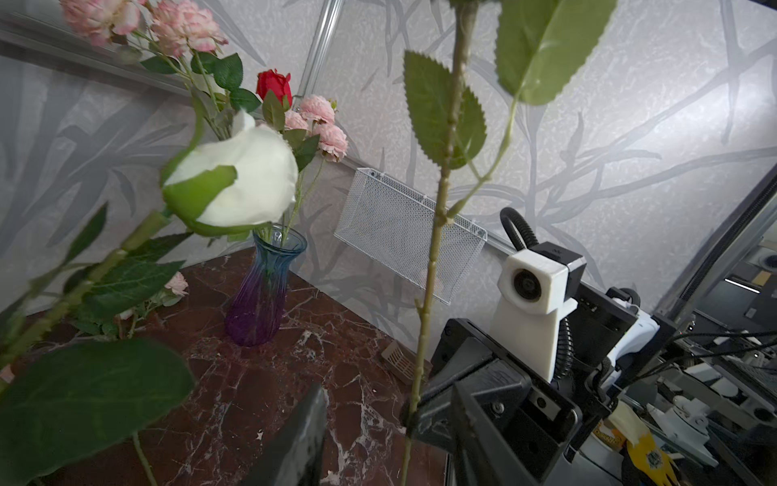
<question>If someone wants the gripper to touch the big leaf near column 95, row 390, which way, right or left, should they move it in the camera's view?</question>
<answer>Left</answer>
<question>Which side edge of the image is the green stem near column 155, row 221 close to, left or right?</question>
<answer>Left</answer>
